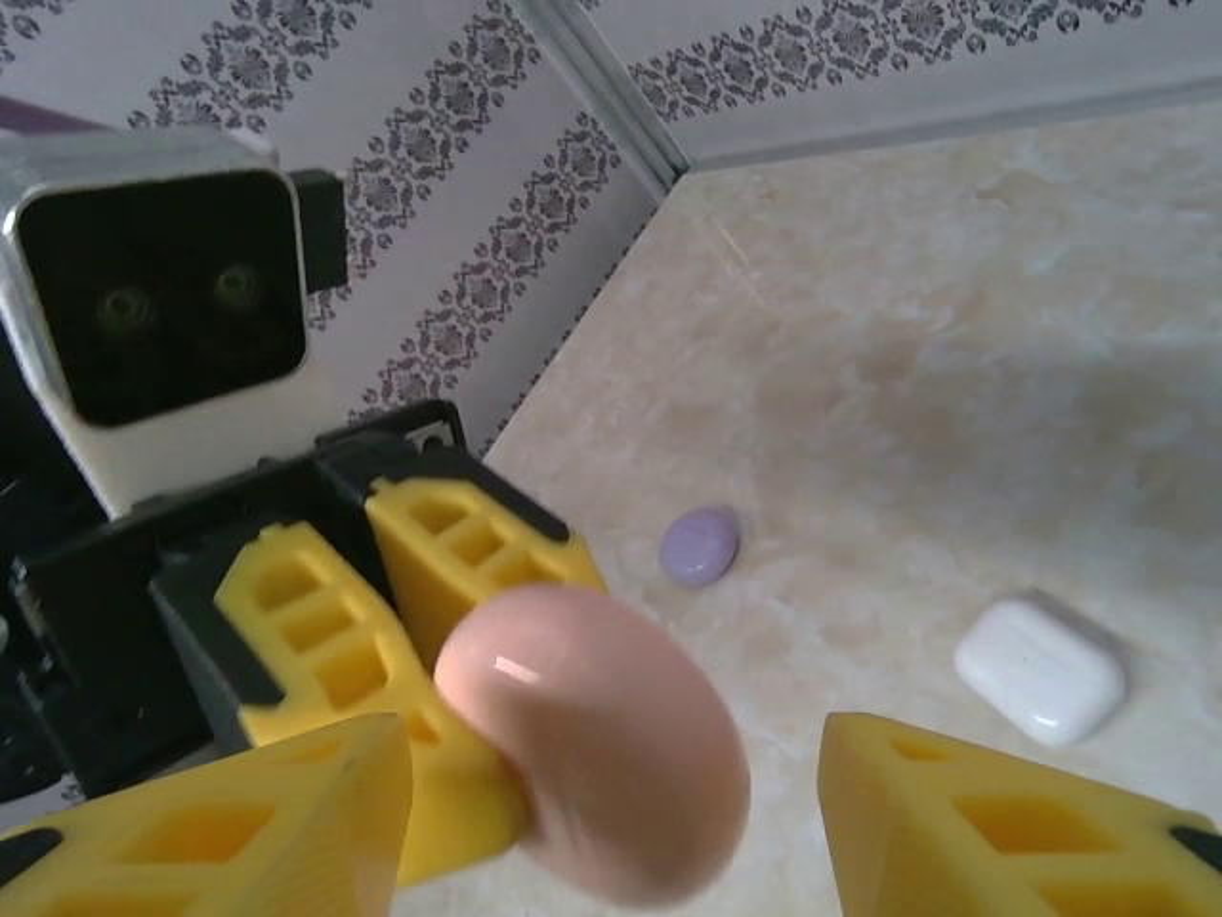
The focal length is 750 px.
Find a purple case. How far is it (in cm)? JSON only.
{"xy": [699, 545], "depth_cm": 45.1}
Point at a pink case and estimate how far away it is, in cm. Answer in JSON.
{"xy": [592, 736], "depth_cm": 9.2}
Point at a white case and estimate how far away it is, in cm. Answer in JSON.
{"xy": [1039, 665], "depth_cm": 29.8}
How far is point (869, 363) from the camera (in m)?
0.47
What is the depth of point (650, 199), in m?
0.84
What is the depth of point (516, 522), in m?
0.14
